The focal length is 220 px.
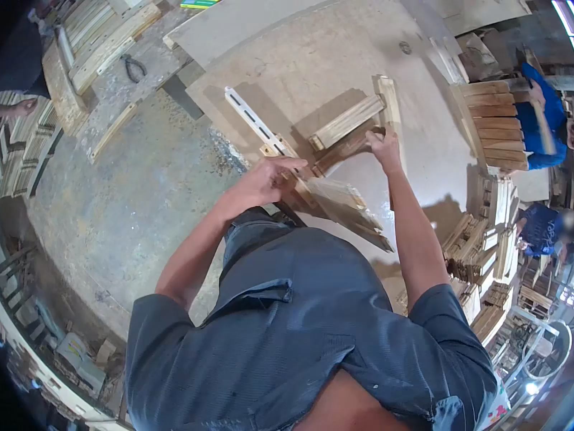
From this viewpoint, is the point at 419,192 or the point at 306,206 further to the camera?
the point at 419,192

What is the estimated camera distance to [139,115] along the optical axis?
1026 millimetres

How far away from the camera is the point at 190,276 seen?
351 millimetres

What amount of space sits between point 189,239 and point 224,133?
0.27 meters

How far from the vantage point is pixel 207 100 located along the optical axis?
1.486 ft

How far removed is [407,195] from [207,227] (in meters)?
0.39

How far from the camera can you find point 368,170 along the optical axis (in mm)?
569

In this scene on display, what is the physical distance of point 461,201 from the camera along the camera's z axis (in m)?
0.71

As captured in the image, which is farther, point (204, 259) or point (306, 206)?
point (306, 206)

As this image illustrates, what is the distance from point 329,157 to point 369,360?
1.548 ft

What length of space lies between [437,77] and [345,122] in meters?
0.52

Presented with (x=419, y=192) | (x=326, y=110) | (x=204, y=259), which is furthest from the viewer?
(x=419, y=192)

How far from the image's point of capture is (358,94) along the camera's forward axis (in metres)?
0.53

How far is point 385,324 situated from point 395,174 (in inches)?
12.66

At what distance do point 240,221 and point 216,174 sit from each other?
0.75 meters

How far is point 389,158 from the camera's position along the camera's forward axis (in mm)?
455

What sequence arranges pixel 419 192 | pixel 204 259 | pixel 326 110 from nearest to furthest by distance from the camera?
pixel 204 259, pixel 326 110, pixel 419 192

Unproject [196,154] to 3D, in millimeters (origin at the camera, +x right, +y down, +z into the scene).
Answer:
(-548, -362, 1217)

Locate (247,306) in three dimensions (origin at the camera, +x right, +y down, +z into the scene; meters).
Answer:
(-0.046, 0.103, 0.235)

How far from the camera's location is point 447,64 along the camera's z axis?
1.832 feet

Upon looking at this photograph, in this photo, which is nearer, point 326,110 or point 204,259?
point 204,259

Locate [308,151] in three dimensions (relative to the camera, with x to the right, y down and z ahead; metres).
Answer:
(0.051, -0.159, 0.530)

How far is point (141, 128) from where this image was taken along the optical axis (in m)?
1.05
